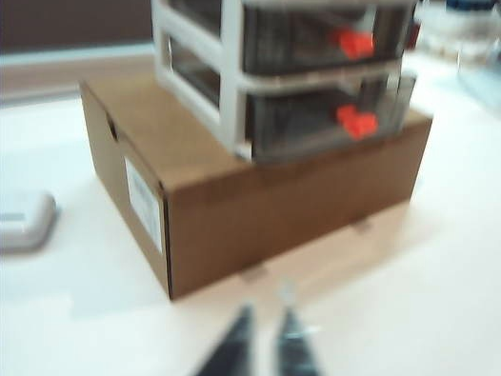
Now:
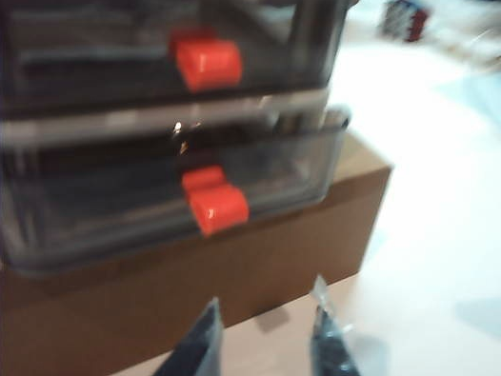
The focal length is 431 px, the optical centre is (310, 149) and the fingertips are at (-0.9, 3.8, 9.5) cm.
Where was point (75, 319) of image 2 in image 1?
[270, 206]
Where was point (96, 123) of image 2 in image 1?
[303, 78]
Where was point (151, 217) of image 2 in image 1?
[320, 135]
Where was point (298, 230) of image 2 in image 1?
[380, 160]
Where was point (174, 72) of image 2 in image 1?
[335, 51]
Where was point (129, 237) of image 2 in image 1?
[310, 146]
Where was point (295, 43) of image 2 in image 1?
[376, 38]
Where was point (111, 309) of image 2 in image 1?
[286, 203]
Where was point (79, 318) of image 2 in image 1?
[272, 206]
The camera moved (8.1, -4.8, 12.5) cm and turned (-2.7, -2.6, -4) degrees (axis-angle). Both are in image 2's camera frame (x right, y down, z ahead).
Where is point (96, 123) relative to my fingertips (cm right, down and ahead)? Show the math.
In image 1: (303, 78)
Lens distortion: small
With the camera's turn undone = (303, 78) rotated by (2.7, 2.6, 4) degrees = (328, 57)
Parallax in x = 328 - 96 = 232 px
Pixels from centre = 328 - 310 = 18 px
Depth = (focal length * move right - pixels from centre * move ahead) / parallax = (431 * 8.1 - 18 * 12.5) / 232 = (3491.1 - 225) / 232 = 3266.1 / 232 = 14.1 cm
Right of the camera = (x - centre x) * depth / focal length = (96 - 310) * 14.1 / 431 = -7.0 cm
Down from the camera = (y - centre y) * depth / focal length = (123 - 149) * 14.1 / 431 = -0.9 cm
From the fingertips = (right, down, depth) - fingertips = (-7.0, -0.9, 14.1) - (-0.9, 3.8, 9.5) = (-6.1, -4.7, 4.6) cm
If I closed now, would that point be between the fingertips? no
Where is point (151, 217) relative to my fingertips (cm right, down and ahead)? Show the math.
In image 1: (320, 135)
Lens distortion: small
With the camera's turn undone = (320, 135) rotated by (2.7, 2.6, 4) degrees = (341, 116)
Parallax in x = 341 - 151 = 190 px
Pixels from centre = 341 - 310 = 31 px
Depth = (focal length * move right - pixels from centre * move ahead) / parallax = (431 * 8.1 - 31 * 12.5) / 190 = (3491.1 - 387.5) / 190 = 3103.6 / 190 = 16.3 cm
Right of the camera = (x - centre x) * depth / focal length = (151 - 310) * 16.3 / 431 = -6.0 cm
Down from the camera = (y - centre y) * depth / focal length = (217 - 149) * 16.3 / 431 = 2.6 cm
From the fingertips = (right, down, depth) - fingertips = (-6.0, 2.6, 16.3) - (-0.9, 3.8, 9.5) = (-5.1, -1.2, 6.8) cm
If I closed now, would that point be between the fingertips? no
